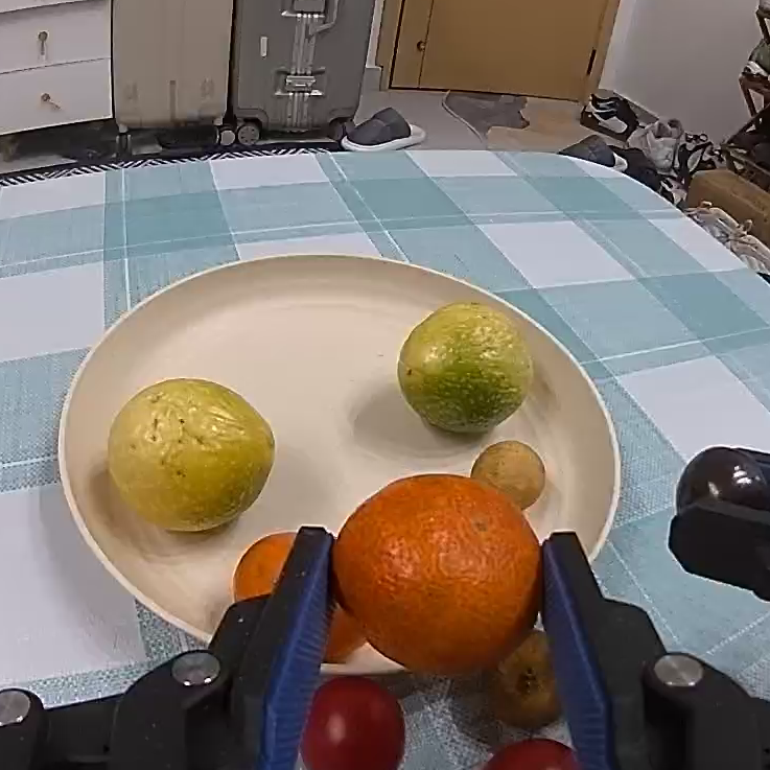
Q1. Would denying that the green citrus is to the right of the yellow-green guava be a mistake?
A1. Yes.

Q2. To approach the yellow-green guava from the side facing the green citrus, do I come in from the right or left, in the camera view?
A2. Right.

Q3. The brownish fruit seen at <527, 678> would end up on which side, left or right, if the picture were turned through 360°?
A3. Right.

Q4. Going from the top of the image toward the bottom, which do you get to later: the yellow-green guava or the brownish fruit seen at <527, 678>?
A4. The brownish fruit.

